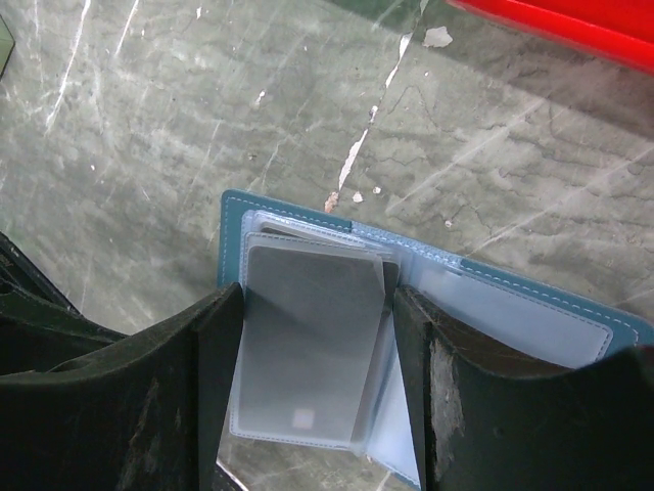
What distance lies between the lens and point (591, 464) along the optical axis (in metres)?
0.04

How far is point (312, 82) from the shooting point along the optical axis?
0.500ft

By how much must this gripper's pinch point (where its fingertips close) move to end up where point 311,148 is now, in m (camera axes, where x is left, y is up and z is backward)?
(0.006, 0.054, -0.011)

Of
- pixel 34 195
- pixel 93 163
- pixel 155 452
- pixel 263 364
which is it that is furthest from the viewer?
pixel 34 195

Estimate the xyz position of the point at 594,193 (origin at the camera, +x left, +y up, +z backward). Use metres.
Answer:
(-0.076, 0.014, -0.117)

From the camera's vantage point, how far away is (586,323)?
0.414 ft

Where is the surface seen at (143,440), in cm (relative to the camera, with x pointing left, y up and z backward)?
(3.3, -3.4, -6.8)

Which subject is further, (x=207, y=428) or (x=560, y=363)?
(x=560, y=363)

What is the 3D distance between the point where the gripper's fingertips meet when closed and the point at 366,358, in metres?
0.03

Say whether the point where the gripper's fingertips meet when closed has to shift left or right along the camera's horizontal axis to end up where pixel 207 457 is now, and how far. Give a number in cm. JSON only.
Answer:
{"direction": "left", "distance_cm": 3.0}

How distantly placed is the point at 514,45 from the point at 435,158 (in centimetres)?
4.0

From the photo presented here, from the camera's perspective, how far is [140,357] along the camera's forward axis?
0.256ft

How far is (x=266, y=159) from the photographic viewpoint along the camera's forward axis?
0.565ft

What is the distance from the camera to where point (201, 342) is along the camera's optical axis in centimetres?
9.6

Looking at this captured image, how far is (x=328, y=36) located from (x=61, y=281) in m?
0.27

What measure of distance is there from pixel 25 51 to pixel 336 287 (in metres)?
0.25

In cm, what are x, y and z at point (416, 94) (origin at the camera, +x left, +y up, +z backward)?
(-2.7, 5.0, -13.5)

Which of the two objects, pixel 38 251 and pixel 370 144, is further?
pixel 38 251

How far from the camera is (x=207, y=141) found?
18.6 centimetres

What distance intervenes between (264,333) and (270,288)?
0.02m

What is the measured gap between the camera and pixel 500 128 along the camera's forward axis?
125mm

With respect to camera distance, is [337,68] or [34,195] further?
[34,195]

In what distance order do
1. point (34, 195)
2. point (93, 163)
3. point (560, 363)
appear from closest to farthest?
point (560, 363)
point (93, 163)
point (34, 195)

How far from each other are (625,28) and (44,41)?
0.920 ft

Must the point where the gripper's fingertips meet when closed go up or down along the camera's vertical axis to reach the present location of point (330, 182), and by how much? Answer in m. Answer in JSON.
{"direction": "up", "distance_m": 0.041}

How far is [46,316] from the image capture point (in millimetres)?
139

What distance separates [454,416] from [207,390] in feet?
0.20
